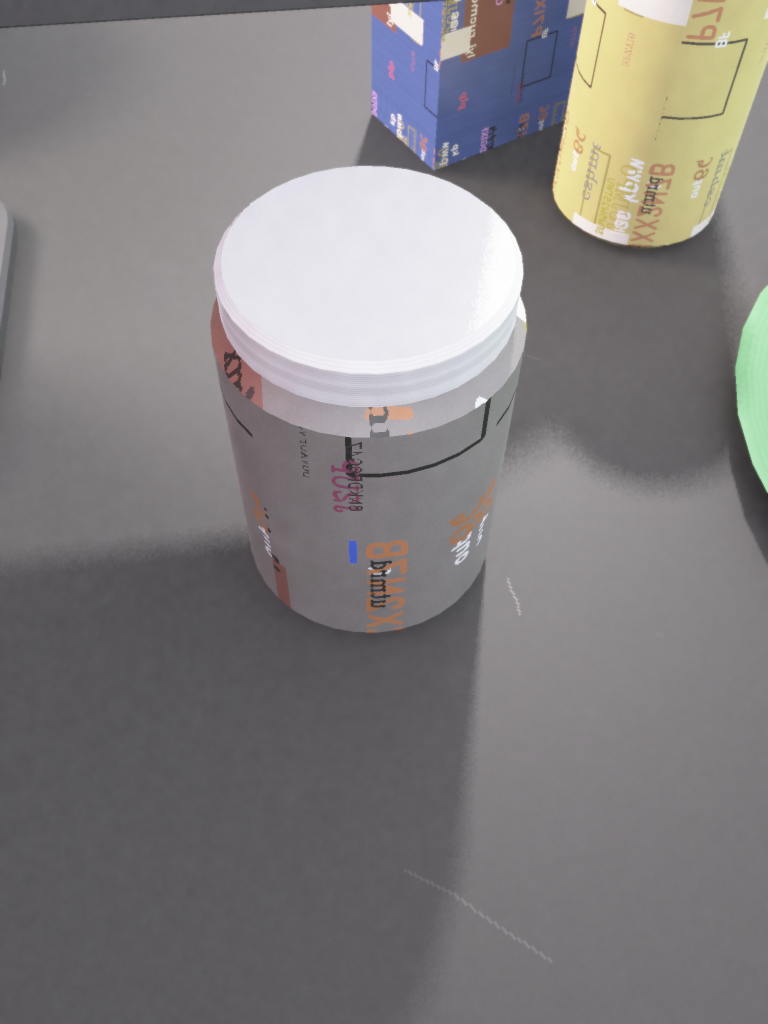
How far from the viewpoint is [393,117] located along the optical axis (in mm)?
458

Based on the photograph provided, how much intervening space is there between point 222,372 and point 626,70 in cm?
22.0

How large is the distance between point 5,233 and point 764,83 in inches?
15.30

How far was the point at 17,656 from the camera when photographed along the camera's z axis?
299 millimetres

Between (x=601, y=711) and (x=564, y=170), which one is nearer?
(x=601, y=711)

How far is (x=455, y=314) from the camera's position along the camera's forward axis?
0.215m

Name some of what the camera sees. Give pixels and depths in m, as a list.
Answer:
- jar (368, 388): 0.211 m

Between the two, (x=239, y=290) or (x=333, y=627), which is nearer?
(x=239, y=290)

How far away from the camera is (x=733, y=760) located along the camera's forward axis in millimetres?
281

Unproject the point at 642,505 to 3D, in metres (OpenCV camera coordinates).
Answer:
(0.092, -0.002, 0.336)

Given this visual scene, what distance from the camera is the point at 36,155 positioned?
45.2cm

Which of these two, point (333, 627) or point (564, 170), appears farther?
point (564, 170)

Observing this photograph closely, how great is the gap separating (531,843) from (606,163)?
0.269 metres

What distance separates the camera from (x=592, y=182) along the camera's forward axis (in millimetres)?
395

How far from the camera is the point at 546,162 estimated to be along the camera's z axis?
453 mm

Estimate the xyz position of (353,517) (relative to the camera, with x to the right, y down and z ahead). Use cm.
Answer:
(-0.8, 0.1, 24.6)

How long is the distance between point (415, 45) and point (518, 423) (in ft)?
0.606

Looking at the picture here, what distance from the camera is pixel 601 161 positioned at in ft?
1.265
